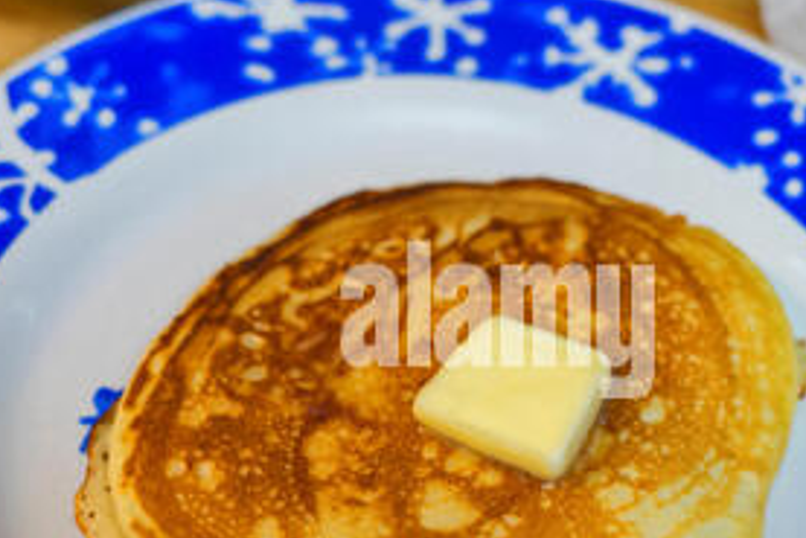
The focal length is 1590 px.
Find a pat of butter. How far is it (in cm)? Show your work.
Position in the image: (516, 396)
Endpoints: (417, 394), (600, 399)
Size in pixels = √((600 − 417)² + (399 − 394)²) = 183 px
Physical size ≈ 3.6 cm
Depth = focal length × physical size ÷ size in pixels = 1590 × 3.6 ÷ 183 = 31.3 cm
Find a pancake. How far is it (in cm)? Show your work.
Position in the image: (414, 513)
Endpoints: (77, 507), (787, 426)
Size in pixels = √((787 − 77)² + (507 − 426)²) = 715 px
Physical size ≈ 14.2 cm
Depth = focal length × physical size ÷ size in pixels = 1590 × 14.2 ÷ 715 = 31.6 cm
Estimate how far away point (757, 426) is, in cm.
32.4
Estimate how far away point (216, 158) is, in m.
0.38
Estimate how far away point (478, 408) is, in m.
0.31
